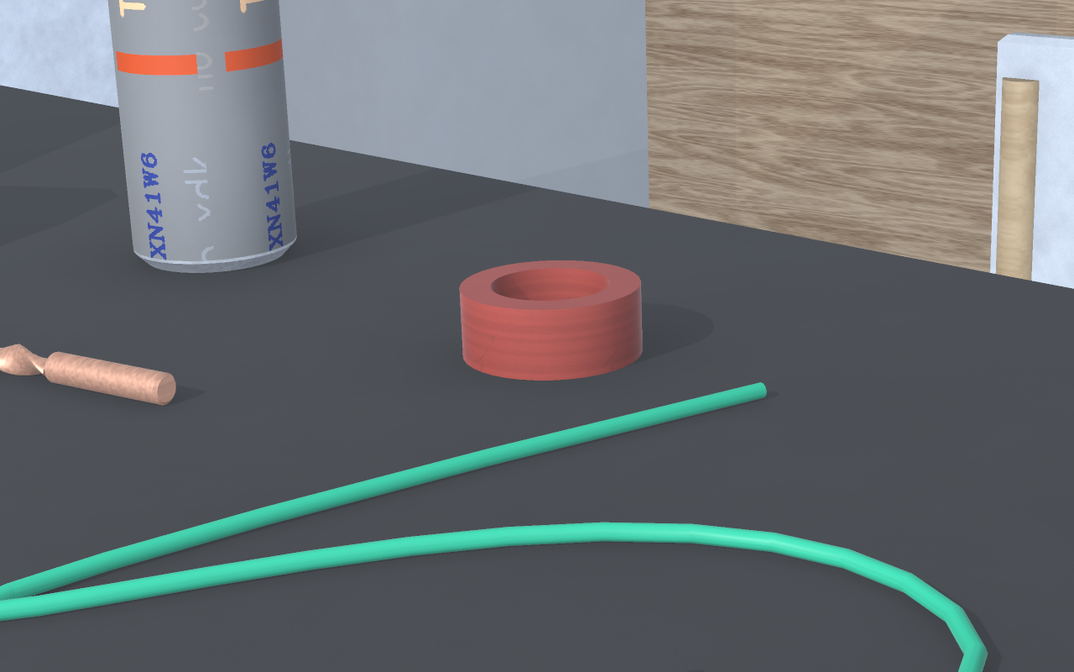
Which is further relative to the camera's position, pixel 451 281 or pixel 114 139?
pixel 114 139

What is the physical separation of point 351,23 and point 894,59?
3.941 feet

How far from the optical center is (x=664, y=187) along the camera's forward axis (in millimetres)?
4220

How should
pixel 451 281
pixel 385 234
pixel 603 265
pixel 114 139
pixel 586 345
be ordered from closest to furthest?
pixel 586 345, pixel 603 265, pixel 451 281, pixel 385 234, pixel 114 139

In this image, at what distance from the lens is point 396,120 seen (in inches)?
119.82

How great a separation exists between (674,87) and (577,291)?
3649mm

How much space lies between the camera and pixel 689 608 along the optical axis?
1.202 feet

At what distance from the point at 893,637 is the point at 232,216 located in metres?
0.316

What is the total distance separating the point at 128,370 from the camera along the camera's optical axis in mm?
494

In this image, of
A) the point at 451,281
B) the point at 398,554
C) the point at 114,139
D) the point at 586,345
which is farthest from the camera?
the point at 114,139

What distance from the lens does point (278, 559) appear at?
0.386 metres

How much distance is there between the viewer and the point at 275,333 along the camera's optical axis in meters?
0.548

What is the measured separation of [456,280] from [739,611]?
9.76 inches

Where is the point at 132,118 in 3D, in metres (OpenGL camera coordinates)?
(-0.127, 0.068, -0.604)

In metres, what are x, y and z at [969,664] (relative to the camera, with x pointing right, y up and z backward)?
(0.074, -0.056, -0.332)

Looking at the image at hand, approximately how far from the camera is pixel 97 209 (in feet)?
2.315

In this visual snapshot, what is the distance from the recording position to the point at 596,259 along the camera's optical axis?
0.612 meters

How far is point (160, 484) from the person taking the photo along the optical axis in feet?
1.440

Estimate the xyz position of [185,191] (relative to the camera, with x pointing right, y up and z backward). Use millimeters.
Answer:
(-110, 45, -603)

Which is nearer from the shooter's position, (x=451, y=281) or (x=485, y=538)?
(x=485, y=538)

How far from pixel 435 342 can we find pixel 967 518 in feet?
0.592

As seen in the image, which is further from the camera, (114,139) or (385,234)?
(114,139)

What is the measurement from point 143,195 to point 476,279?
14.1cm
